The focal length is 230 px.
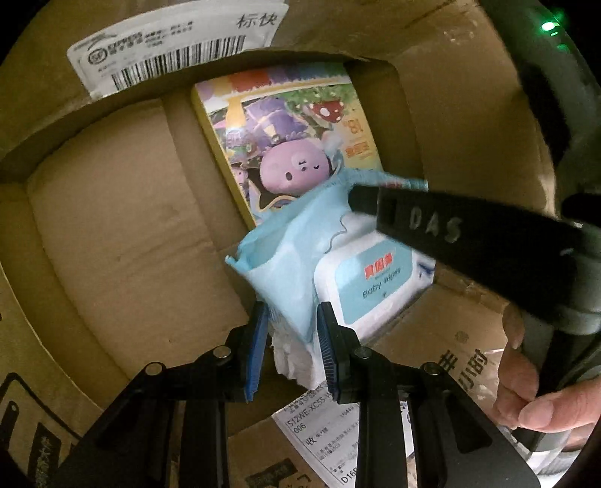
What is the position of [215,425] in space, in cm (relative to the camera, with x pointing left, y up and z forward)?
(2.2, -4.7, 4.7)

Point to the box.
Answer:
(113,232)

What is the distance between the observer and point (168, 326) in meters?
0.147

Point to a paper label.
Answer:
[319,424]

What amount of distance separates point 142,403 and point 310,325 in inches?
3.76

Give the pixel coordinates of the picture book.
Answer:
(289, 142)

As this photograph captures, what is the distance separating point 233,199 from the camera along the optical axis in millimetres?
158

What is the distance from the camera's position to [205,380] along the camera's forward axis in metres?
0.063

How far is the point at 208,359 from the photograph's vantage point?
7.3cm

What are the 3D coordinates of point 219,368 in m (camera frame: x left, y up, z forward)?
(0.027, -0.041, 0.070)

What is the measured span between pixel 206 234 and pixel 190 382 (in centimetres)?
11.1

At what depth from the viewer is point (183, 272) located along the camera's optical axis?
148 mm

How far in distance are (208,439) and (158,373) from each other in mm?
37

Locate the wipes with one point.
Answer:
[301, 263]

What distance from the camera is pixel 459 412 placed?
47 mm

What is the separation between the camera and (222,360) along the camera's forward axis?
7.3 centimetres

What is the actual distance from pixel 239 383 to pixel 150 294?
110 millimetres

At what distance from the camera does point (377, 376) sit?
0.062 meters
